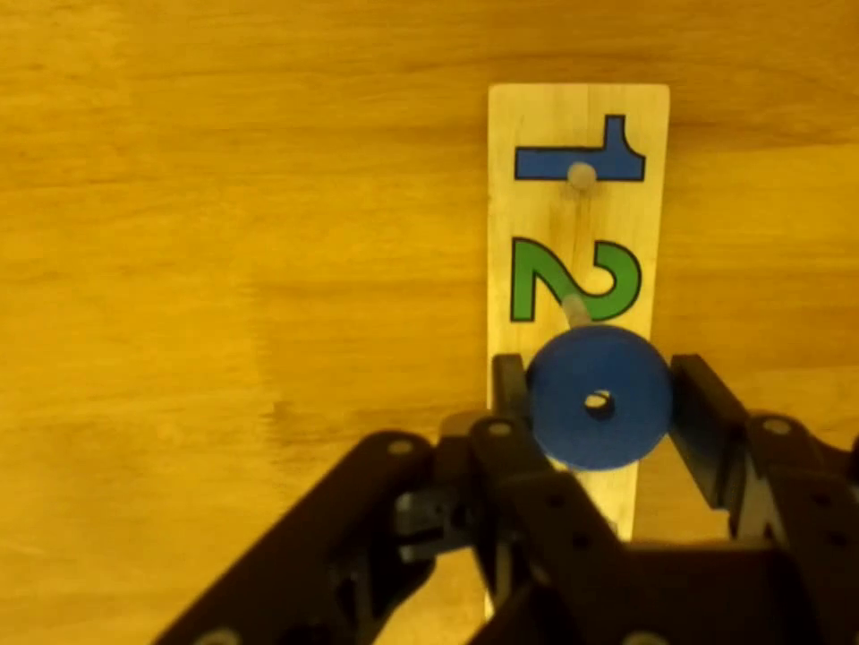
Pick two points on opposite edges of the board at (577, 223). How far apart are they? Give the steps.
Real size ≈ 5.5 cm
Opposite edges: (488, 223), (659, 224)
Apparent size = √((659 − 488)² + (224 − 223)²) = 171 px
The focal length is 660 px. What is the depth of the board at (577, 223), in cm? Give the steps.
Distance = focal length × real size / apparent size = 660 × 5.5 / 171 = 21.2 cm
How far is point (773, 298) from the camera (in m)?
0.222
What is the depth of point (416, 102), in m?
0.203
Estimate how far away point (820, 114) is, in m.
0.203
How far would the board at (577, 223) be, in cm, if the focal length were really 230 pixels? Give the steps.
Distance = focal length × real size / apparent size = 230 × 5.5 / 171 = 7.4 cm
